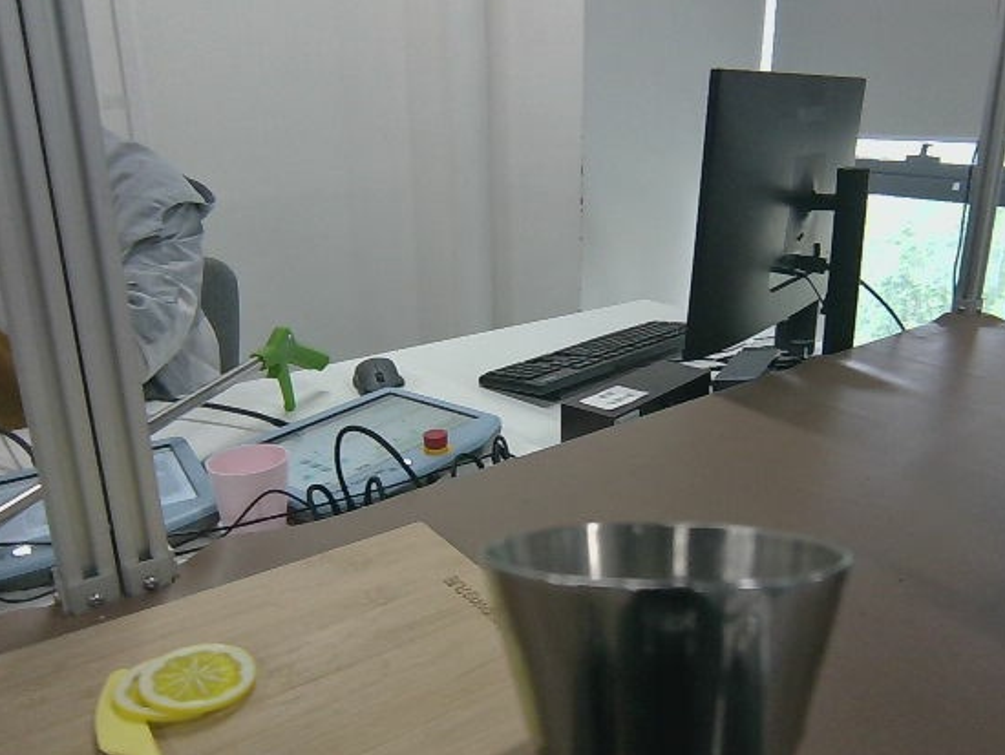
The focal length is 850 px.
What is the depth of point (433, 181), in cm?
267.5
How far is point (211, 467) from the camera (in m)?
0.816
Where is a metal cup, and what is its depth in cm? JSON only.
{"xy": [664, 644], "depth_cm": 17.6}
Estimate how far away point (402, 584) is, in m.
0.552
